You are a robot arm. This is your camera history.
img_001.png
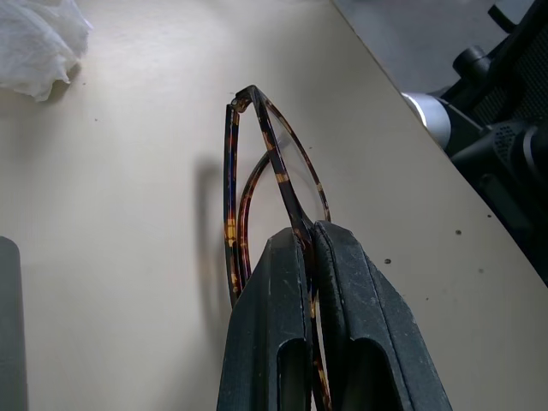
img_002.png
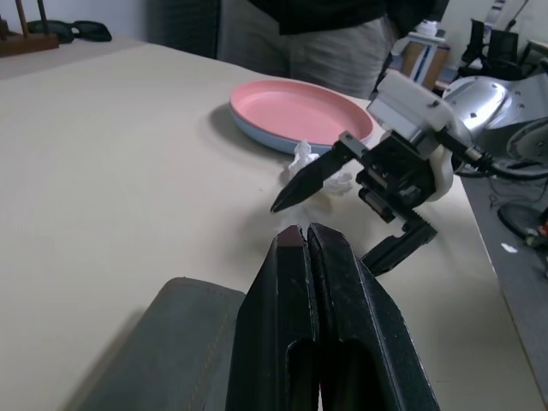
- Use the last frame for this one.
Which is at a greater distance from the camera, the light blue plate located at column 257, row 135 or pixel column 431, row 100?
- The light blue plate located at column 257, row 135
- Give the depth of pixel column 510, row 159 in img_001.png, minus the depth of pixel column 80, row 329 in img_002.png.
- 6.2 cm
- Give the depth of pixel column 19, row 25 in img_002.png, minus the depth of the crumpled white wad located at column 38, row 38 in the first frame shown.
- 50.2 cm
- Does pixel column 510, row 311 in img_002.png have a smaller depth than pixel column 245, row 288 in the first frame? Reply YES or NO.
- NO
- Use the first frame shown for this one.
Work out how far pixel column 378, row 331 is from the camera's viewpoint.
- 6.1 cm
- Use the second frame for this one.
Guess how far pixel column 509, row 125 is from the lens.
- 25.3 cm
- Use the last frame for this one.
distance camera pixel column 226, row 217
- 29.2 cm
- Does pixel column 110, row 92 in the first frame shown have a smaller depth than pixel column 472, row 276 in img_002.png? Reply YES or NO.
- YES
